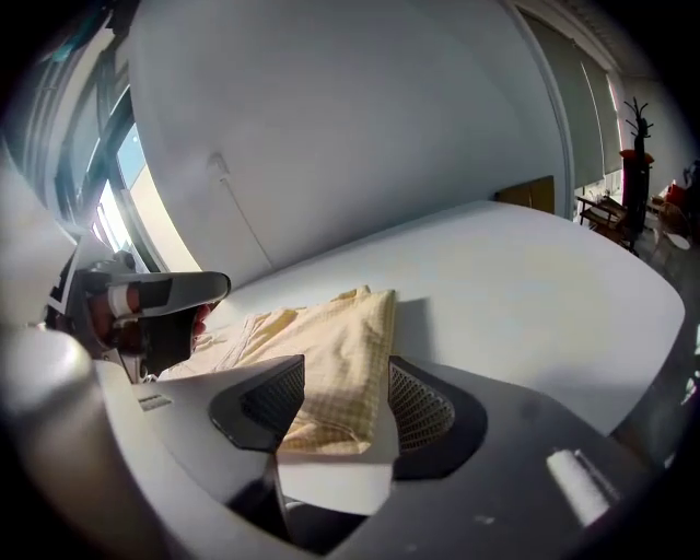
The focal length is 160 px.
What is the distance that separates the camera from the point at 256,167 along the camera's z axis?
0.520m

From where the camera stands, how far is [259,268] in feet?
2.357

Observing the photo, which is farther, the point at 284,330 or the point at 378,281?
the point at 378,281

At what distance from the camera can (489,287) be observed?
18.1 centimetres

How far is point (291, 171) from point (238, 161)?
0.751 ft

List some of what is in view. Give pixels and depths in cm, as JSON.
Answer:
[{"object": "pants", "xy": [340, 351], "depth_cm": 15.9}]

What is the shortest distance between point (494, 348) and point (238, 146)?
0.880 metres

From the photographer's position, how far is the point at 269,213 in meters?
0.608

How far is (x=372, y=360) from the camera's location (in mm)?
143

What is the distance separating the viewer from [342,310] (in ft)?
0.755

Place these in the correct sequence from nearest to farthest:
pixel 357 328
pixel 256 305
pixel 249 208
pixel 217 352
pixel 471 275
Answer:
pixel 357 328 < pixel 471 275 < pixel 217 352 < pixel 256 305 < pixel 249 208

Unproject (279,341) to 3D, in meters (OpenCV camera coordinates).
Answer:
(-0.104, 0.098, 0.228)

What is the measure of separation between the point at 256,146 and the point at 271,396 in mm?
758

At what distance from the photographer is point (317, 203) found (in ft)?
1.956

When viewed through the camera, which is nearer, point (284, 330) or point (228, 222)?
point (284, 330)

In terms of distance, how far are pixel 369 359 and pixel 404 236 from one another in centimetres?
37.5

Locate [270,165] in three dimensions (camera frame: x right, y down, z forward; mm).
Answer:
(-294, -420, 521)

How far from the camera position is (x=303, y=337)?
0.710 ft
